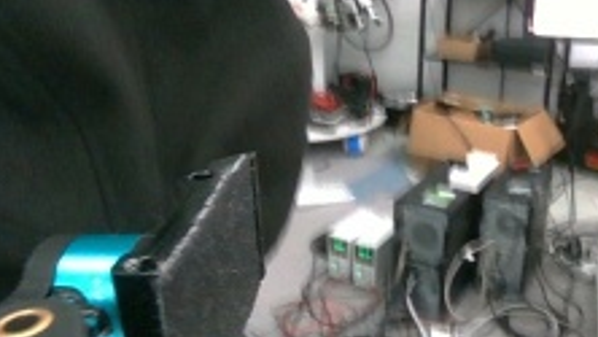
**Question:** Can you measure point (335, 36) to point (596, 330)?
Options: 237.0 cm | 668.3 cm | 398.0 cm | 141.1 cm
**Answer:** 237.0 cm

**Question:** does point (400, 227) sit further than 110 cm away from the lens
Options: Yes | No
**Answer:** Yes

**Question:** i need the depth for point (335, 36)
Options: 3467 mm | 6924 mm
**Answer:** 3467 mm

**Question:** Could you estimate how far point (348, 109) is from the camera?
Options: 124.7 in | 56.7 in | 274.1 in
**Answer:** 124.7 in

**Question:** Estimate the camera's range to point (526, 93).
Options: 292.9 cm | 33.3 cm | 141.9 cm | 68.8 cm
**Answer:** 292.9 cm

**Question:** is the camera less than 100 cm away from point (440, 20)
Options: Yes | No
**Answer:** No

